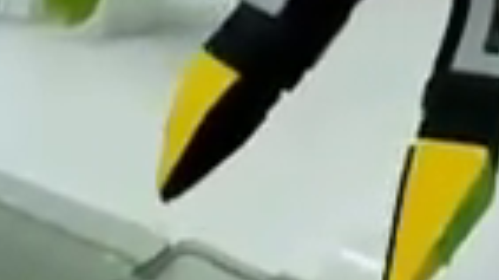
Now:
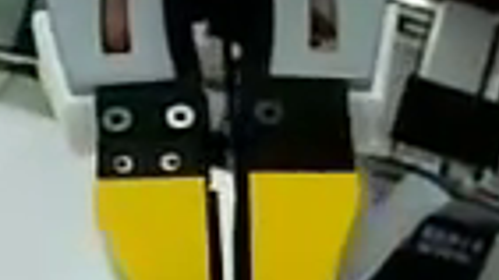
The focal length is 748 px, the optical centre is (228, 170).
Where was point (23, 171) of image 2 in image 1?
hidden
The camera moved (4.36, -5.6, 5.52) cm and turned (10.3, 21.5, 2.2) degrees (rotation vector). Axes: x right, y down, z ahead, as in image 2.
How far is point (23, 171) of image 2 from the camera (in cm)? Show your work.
Same point in image 1: hidden, so can't triangulate
Estimated depth ≈ 119.9 cm
